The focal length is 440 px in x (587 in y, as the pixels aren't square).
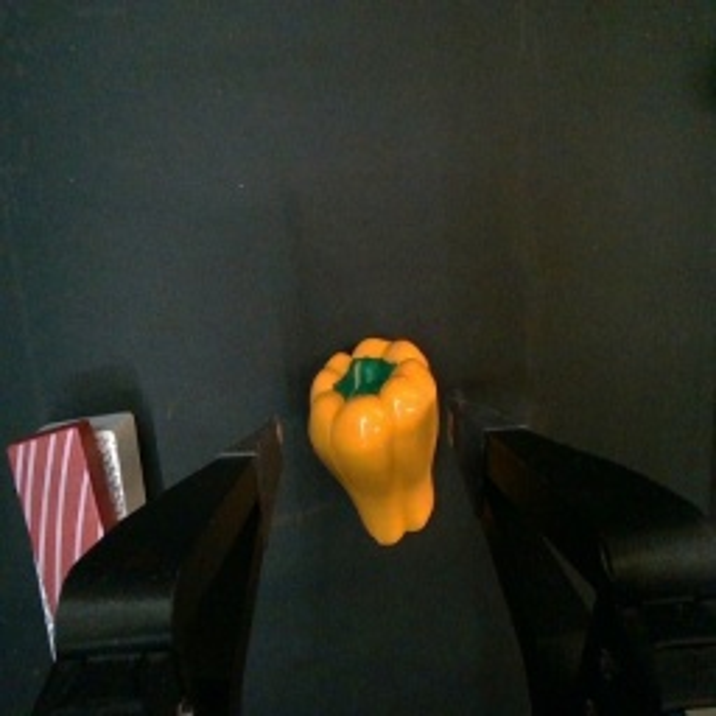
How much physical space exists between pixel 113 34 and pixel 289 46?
0.065 metres

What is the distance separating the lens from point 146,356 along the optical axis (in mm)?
179

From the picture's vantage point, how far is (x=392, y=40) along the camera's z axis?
172 millimetres

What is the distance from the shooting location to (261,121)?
0.171m

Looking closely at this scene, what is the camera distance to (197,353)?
0.181 meters

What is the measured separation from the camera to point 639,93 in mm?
184

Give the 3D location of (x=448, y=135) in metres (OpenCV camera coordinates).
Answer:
(0.036, -0.069, 0.178)

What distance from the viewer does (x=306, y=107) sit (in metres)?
0.172

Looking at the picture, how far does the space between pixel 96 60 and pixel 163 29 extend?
0.087ft

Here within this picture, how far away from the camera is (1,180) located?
16.5cm

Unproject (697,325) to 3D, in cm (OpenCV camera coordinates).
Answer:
(15.7, -1.2, 20.2)

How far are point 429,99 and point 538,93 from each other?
0.046 m

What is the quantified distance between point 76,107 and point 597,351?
0.228m

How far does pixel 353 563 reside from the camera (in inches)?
7.93
